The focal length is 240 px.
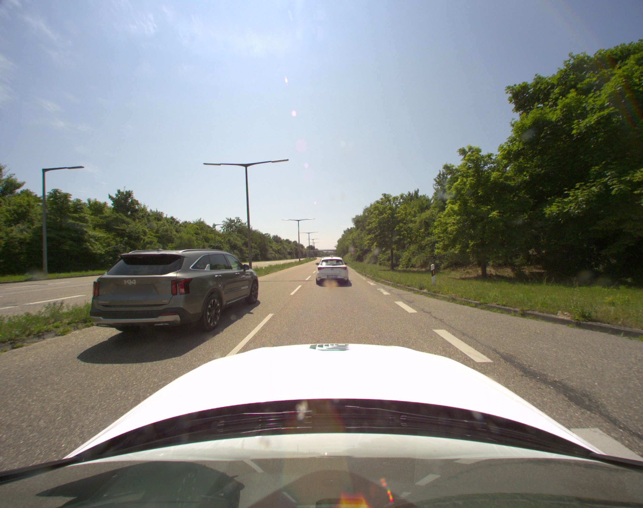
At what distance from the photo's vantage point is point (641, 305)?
17.8 feet

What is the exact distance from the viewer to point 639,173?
8.27 m

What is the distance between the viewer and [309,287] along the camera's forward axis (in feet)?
38.3

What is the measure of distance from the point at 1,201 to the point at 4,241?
8.16 meters

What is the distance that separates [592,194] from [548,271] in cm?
551

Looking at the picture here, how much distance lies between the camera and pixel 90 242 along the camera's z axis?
83.4 ft

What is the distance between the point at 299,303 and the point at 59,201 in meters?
31.1

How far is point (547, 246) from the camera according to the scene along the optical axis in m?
12.0

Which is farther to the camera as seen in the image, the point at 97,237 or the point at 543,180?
the point at 97,237

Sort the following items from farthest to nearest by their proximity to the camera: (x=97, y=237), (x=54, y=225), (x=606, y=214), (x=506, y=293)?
1. (x=97, y=237)
2. (x=54, y=225)
3. (x=606, y=214)
4. (x=506, y=293)

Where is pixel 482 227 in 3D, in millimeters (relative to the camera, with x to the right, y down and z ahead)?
(8070, -1304, 12430)

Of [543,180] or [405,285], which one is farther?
[543,180]

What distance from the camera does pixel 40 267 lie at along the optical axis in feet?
73.9

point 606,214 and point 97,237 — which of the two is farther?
point 97,237

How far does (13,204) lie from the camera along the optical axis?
79.3 feet

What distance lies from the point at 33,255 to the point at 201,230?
37.0m

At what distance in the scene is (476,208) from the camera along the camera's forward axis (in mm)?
13111

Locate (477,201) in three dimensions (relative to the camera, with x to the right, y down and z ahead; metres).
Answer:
(8.51, -2.83, 13.49)

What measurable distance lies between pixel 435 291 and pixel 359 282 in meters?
5.34

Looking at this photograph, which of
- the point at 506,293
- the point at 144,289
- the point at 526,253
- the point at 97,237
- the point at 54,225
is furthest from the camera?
the point at 97,237

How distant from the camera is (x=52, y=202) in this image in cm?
2413

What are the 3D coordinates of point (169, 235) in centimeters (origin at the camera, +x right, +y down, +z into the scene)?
(-2723, -291, 4194)

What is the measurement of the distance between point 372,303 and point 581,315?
4.59 metres
